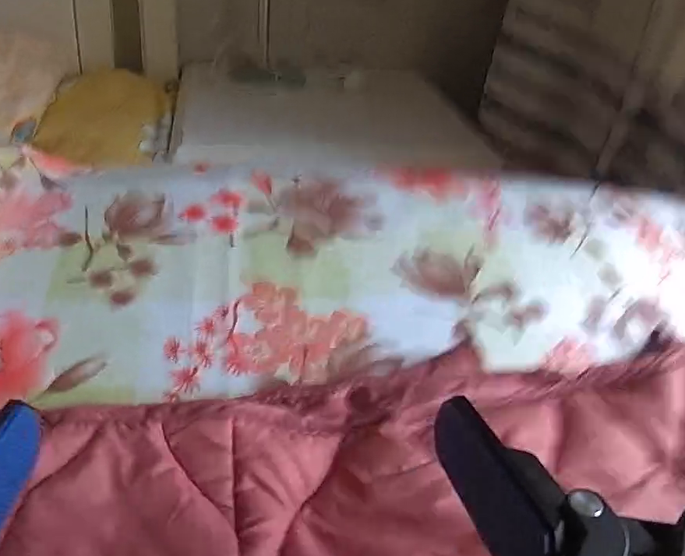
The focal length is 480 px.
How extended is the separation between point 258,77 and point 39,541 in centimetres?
85.3

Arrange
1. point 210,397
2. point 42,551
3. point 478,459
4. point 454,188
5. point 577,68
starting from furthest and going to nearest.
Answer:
point 577,68 → point 454,188 → point 210,397 → point 42,551 → point 478,459

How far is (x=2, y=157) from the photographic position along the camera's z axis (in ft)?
0.903

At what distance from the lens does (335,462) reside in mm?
161

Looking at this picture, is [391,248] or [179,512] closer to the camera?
[179,512]

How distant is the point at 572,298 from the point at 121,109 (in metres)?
0.710

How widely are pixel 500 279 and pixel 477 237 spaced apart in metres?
0.041

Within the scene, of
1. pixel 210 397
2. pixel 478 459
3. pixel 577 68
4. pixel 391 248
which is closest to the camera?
pixel 478 459

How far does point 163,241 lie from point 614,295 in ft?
1.029

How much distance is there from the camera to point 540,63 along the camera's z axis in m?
0.720

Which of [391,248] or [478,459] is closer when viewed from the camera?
[478,459]

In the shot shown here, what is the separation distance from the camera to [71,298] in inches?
9.01

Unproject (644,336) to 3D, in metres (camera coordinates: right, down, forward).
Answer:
(0.216, 0.041, 0.288)

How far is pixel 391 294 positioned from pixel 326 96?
63.5cm

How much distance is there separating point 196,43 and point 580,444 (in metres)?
0.934

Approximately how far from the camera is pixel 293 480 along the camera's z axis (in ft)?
0.485

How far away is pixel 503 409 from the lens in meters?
0.188

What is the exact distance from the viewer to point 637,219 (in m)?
0.403

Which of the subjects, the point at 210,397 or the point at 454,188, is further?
the point at 454,188

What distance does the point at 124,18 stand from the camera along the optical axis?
0.751 m

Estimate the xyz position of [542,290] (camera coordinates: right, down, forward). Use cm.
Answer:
(13.5, 0.8, 30.2)

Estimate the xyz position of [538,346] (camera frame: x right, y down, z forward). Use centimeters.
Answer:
(11.8, 3.9, 26.6)

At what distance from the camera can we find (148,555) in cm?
12.6
